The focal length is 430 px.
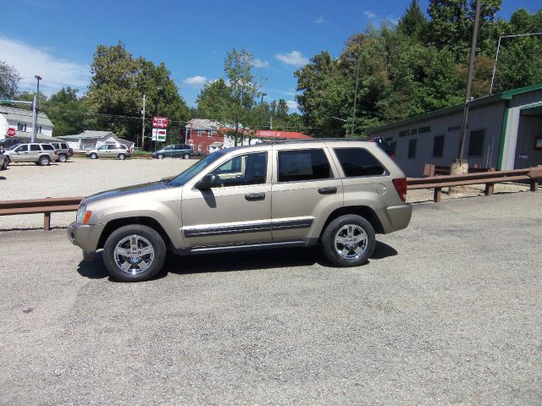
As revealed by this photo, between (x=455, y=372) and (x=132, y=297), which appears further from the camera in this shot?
(x=132, y=297)

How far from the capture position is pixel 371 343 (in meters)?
3.81

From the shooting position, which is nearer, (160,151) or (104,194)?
(104,194)

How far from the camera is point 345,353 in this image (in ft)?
11.9

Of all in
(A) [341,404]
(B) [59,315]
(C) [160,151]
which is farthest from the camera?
(C) [160,151]

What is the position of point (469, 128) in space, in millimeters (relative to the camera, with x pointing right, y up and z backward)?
(8547, 3189, -18469)

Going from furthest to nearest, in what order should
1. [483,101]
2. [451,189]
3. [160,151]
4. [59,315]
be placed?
[160,151], [483,101], [451,189], [59,315]

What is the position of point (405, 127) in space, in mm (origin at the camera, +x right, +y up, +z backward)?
(8460, 4777, -27047)

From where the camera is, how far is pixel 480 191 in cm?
1363

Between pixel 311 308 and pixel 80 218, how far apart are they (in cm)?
327

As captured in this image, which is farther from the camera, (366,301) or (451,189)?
(451,189)

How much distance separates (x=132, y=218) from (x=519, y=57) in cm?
4298

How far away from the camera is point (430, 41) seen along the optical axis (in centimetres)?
5644

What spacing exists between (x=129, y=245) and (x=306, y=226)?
237 cm

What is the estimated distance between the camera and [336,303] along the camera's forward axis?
4754 millimetres

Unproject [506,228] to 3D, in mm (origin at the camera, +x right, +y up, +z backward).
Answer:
(4599, -506, -8398)

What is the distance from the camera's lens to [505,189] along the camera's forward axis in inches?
553

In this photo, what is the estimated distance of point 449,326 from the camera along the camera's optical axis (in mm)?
4121

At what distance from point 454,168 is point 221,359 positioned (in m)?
12.2

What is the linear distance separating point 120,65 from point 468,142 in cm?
6711

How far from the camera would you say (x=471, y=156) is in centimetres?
1819

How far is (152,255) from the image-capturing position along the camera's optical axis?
222 inches

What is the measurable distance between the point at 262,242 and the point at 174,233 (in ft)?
3.92
